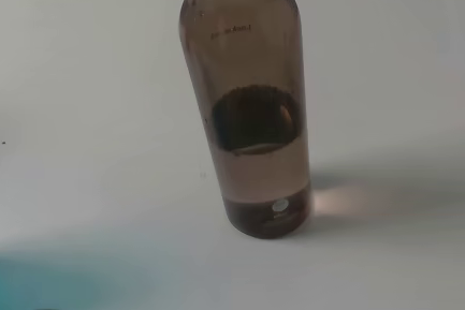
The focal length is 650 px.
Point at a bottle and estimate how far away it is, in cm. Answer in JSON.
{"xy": [241, 32], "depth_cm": 31.9}
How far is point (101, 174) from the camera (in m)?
0.492
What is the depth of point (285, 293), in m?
0.422
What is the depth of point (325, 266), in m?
0.434
